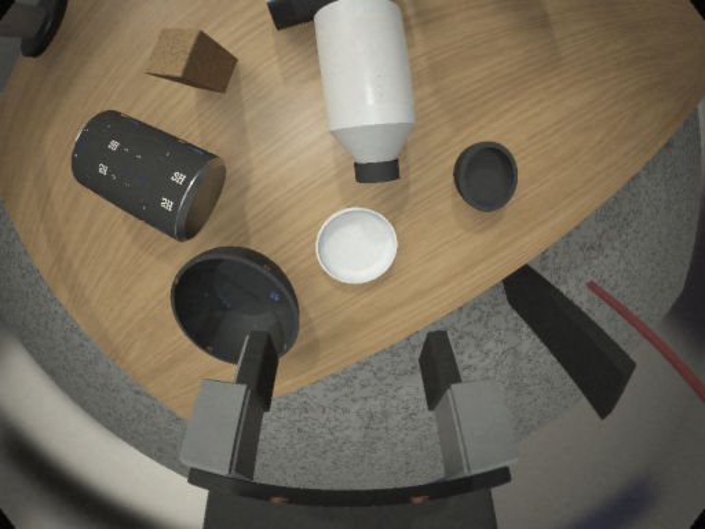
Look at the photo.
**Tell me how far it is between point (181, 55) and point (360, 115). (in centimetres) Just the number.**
11

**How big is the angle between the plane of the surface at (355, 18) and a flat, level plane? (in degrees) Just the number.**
11

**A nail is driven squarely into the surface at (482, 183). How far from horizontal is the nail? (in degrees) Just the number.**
90

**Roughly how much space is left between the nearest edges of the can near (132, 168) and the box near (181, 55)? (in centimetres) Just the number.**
4

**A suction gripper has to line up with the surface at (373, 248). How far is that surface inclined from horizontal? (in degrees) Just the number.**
0

